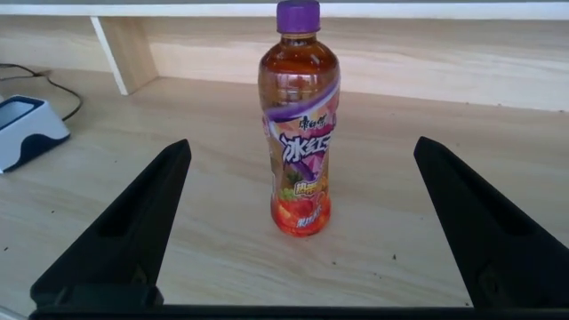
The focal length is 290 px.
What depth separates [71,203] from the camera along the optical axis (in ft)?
1.194

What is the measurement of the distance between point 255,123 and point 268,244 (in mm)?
218

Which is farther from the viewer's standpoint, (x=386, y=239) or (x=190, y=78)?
(x=190, y=78)

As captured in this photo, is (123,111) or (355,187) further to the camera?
(123,111)

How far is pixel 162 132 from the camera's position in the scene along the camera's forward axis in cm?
46.6

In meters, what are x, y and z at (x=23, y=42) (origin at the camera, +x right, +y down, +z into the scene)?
(-0.669, -0.302, 0.758)

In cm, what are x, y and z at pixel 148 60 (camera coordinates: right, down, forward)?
(-29.6, -21.5, 63.8)

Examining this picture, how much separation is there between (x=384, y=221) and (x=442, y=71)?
27.5cm

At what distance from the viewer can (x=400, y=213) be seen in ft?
1.039

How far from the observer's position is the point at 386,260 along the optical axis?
0.909 feet

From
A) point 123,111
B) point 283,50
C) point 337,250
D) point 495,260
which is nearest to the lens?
point 495,260

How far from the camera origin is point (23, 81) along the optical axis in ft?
2.307

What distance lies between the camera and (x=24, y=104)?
45.8 cm

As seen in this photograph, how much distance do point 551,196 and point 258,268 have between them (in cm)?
32.6

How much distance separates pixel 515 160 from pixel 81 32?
33.78 inches

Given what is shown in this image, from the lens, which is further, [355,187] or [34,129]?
[34,129]

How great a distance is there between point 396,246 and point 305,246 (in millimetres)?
89

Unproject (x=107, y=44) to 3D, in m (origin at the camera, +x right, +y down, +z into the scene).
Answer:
(-0.333, -0.216, 0.551)

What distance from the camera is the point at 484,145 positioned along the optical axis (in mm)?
392

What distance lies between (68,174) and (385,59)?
494 mm

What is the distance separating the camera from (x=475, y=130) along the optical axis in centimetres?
41.3

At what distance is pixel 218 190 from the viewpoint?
0.358 meters

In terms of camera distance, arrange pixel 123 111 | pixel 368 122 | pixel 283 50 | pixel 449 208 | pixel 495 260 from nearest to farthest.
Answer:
1. pixel 495 260
2. pixel 449 208
3. pixel 283 50
4. pixel 368 122
5. pixel 123 111
